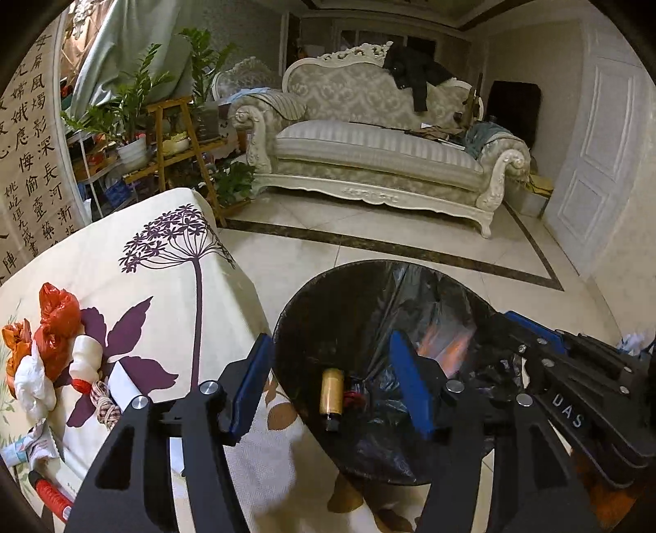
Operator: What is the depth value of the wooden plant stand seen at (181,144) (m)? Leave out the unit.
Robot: 0.894
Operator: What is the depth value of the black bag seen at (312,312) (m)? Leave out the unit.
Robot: 0.295
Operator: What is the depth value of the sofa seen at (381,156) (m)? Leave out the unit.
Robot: 1.244
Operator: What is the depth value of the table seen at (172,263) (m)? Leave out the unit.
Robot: 0.198
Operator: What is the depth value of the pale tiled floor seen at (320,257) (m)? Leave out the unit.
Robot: 1.192
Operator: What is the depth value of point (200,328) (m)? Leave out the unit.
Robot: 0.153
